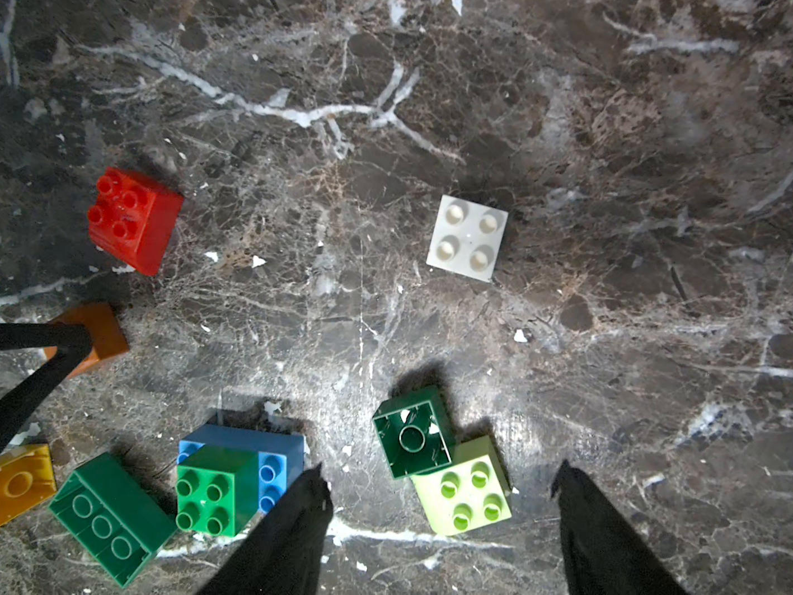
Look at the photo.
(1) To open up space between the gripper and the blue brick at (280,449), which way should the gripper move sideways?
Solution: right
(2) In comparison with the green brick at (463,493), is the blue brick at (280,449) positioned left or right in the photo?
Solution: left
(3) Does forward motion of 5 centimetres put the gripper's fingertips on the far side of the point level with the blue brick at (280,449)?
Solution: No
